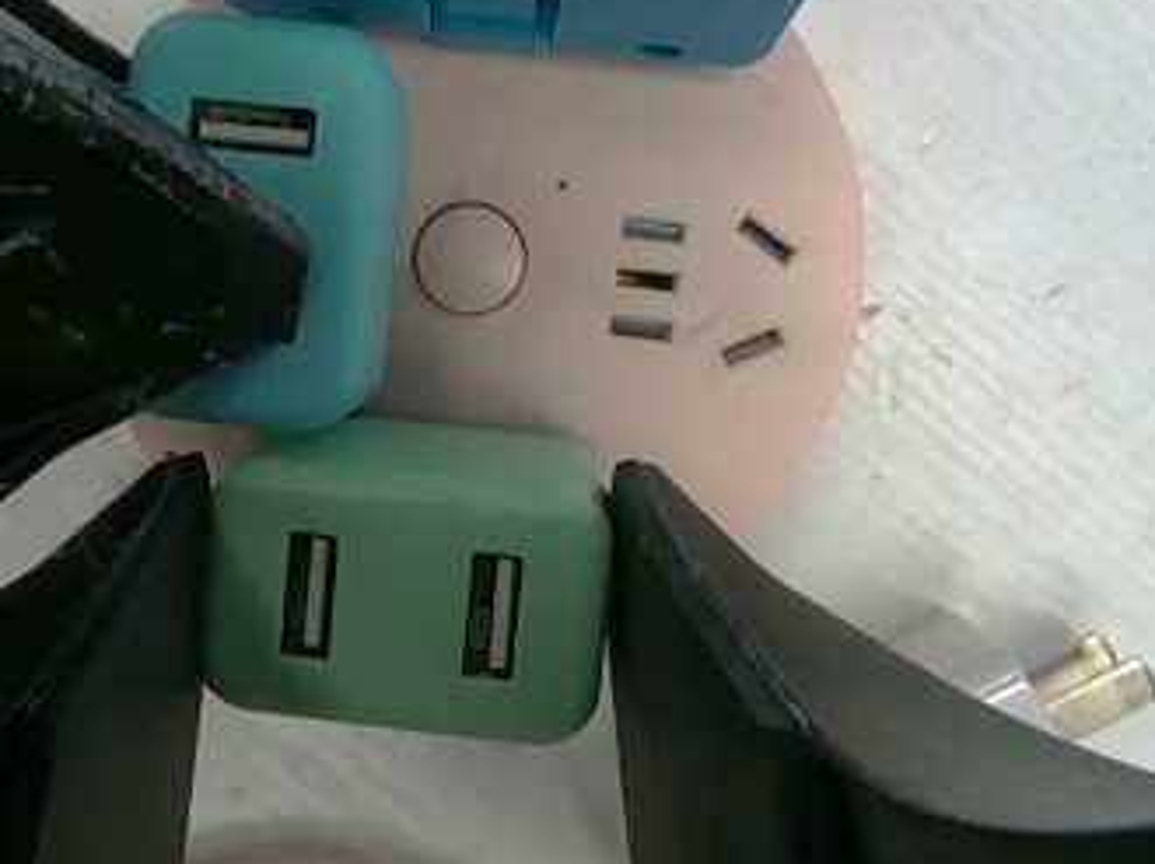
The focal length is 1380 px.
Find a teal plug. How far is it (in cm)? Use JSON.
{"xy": [411, 571], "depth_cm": 13.1}
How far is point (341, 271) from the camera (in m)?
0.13
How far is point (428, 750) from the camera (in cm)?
20.5
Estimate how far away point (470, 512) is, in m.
0.13
